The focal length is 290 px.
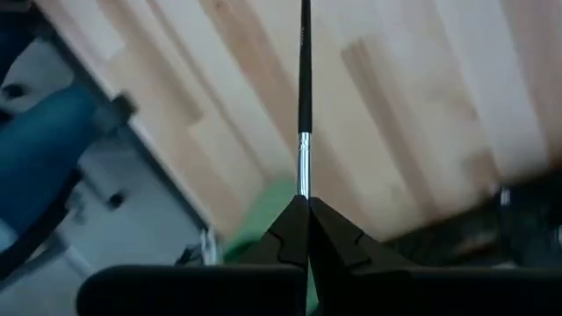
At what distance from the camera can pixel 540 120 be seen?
0.27 meters

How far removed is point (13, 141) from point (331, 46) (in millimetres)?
743

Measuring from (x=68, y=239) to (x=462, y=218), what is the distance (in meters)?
1.84

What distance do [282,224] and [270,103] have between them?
22.5 cm

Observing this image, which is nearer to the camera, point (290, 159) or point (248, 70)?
point (248, 70)

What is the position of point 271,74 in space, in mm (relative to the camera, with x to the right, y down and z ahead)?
(-10, -84, 280)

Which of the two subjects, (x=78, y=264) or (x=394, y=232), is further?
(x=78, y=264)

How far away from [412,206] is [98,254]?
1743mm

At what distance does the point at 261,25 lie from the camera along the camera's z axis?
0.26 meters

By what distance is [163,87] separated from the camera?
0.30 metres

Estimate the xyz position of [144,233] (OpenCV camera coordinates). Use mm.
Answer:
(-695, 371, 1440)

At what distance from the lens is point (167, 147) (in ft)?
1.07

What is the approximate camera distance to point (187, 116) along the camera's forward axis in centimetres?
30.8

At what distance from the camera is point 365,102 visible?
0.919 feet

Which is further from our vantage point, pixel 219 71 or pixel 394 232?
pixel 394 232

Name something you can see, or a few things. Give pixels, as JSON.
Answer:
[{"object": "thin dark paintbrush", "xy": [306, 79]}]

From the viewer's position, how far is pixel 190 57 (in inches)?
11.13

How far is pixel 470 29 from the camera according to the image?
0.804ft
